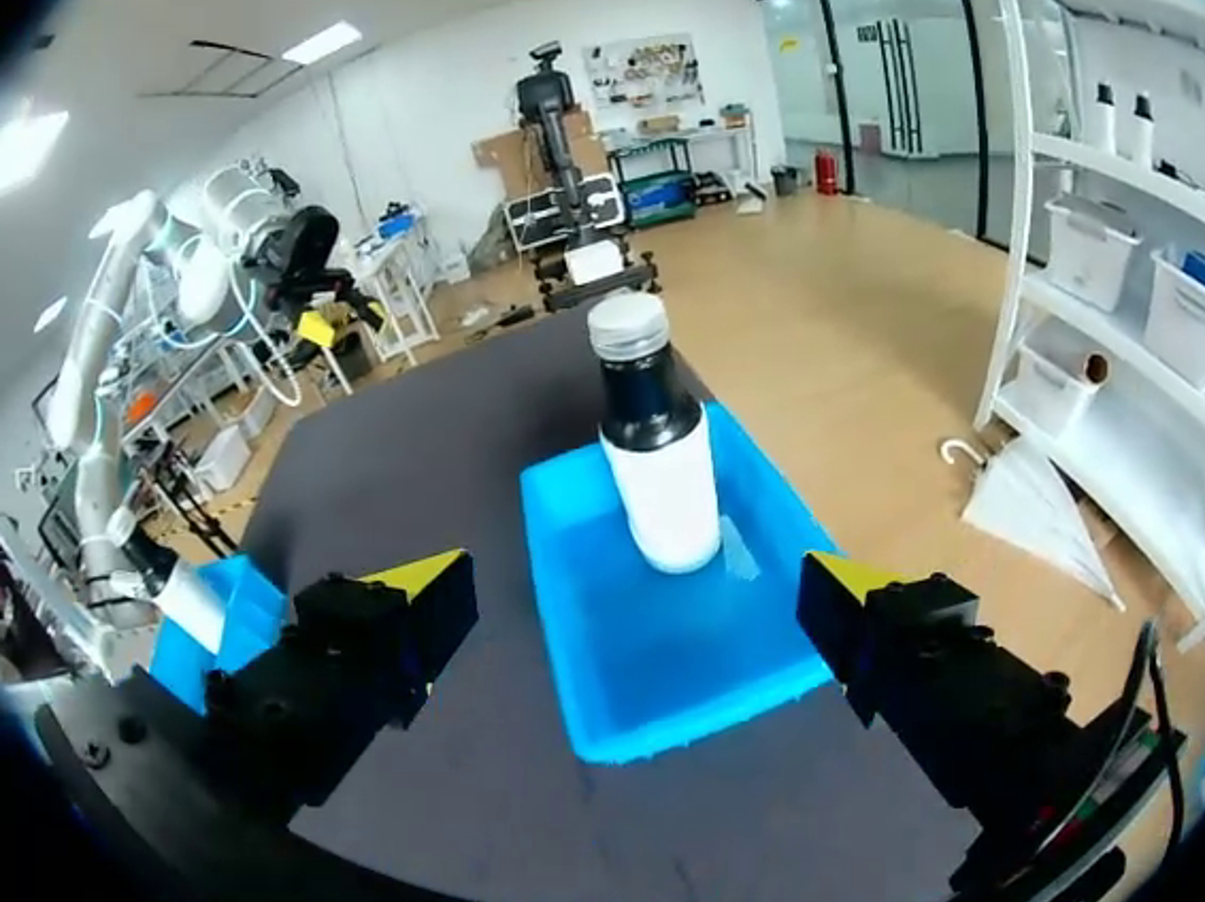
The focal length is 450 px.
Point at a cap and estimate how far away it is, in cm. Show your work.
Pixel: (626, 324)
Edge pixels: (591, 336), (665, 315)
Span in the image = √((665 - 591)² + (336 - 315)²) = 77 px
Physical span ≈ 3.8 cm
Depth = focal length · physical span / span in the image = 450 · 3.8 / 77 = 22.2 cm
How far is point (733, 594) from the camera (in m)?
0.296
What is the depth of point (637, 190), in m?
3.679
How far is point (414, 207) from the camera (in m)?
3.289
